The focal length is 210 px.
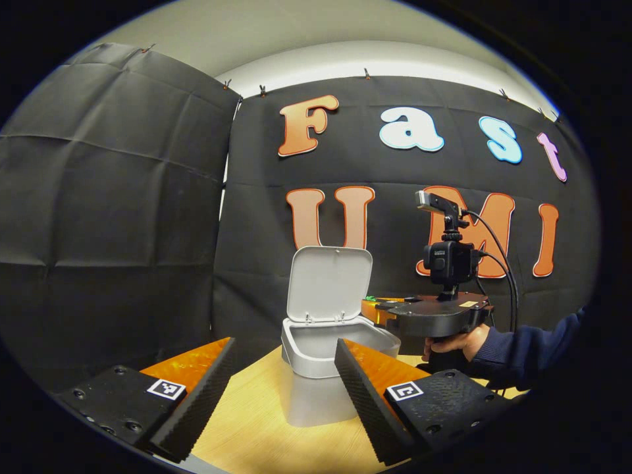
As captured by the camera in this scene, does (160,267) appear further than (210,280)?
No

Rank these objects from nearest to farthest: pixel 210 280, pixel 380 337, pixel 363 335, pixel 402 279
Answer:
pixel 380 337 → pixel 363 335 → pixel 402 279 → pixel 210 280

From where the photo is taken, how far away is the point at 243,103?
102.0 centimetres

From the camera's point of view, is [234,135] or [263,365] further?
[234,135]

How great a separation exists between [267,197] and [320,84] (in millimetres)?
811

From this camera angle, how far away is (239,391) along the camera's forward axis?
42.3 cm

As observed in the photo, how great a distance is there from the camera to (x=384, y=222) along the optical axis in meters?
0.756

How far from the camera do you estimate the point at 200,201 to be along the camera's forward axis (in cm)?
81.2

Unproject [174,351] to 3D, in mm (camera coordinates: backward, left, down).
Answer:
(-617, 579, 561)

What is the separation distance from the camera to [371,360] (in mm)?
108

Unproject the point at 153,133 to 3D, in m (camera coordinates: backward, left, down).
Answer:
(-0.524, 0.592, -0.457)

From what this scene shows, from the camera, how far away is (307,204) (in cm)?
87.6

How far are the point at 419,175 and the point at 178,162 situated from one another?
955 millimetres

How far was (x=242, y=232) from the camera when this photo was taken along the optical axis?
3.024ft

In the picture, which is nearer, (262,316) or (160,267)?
(160,267)

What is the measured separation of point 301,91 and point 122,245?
47.65 inches

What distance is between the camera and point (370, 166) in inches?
31.07

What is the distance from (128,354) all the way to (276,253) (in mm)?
807

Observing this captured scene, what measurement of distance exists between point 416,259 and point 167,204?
0.963 metres

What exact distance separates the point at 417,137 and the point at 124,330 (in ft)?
4.589

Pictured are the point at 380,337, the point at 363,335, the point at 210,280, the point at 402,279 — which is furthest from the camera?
the point at 210,280

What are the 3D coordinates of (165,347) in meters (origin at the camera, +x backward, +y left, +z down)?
(-0.580, 0.591, 0.524)

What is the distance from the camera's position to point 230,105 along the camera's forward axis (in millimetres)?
944
